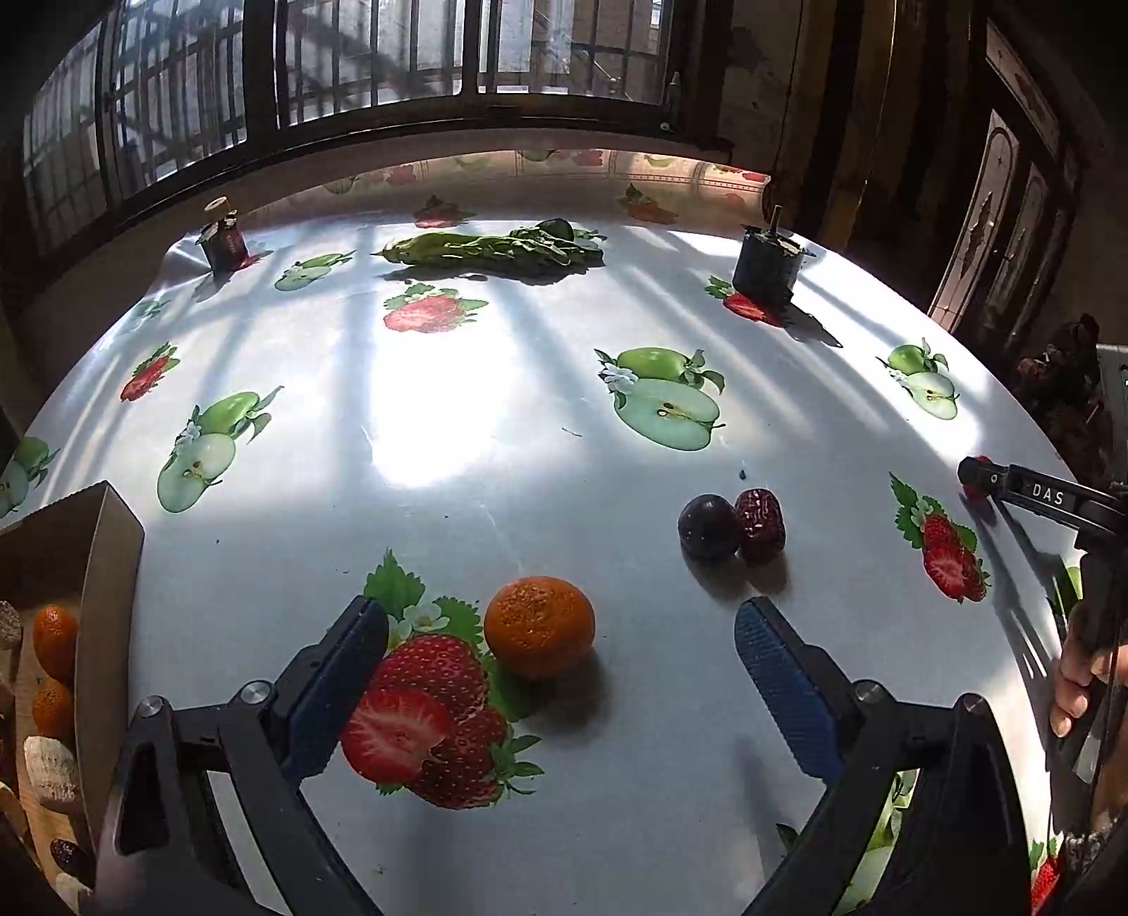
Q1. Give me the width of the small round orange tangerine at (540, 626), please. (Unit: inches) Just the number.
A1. 1.3

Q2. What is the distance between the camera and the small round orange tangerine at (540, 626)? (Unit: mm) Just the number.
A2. 118

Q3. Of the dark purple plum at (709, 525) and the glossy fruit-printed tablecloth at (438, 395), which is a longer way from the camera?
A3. glossy fruit-printed tablecloth

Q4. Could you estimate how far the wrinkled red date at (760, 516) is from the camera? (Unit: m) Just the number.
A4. 0.157

